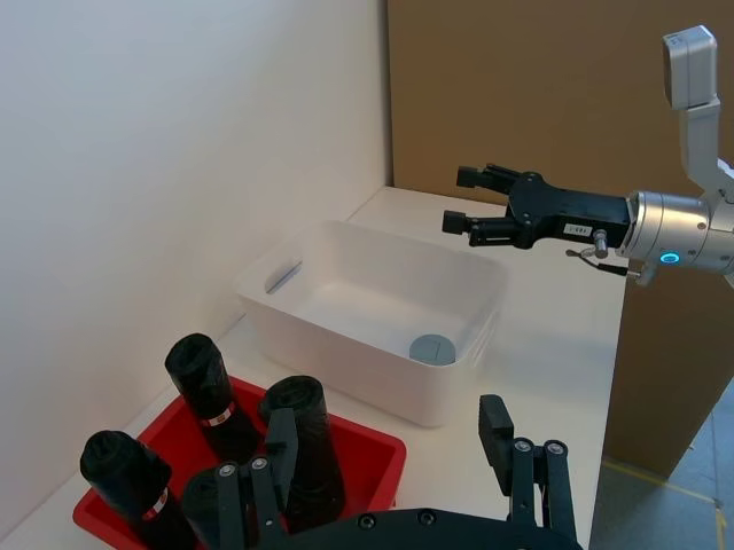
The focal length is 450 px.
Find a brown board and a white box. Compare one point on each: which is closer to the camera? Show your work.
Brown board: at (546, 88), depth ≈ 76.2 cm
White box: at (340, 300), depth ≈ 68.4 cm
Comparison: 68.4 < 76.2
Closer: white box
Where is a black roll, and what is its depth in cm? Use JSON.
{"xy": [131, 478], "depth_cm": 32.3}
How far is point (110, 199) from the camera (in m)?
0.452
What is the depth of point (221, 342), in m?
0.637
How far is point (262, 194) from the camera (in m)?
0.657
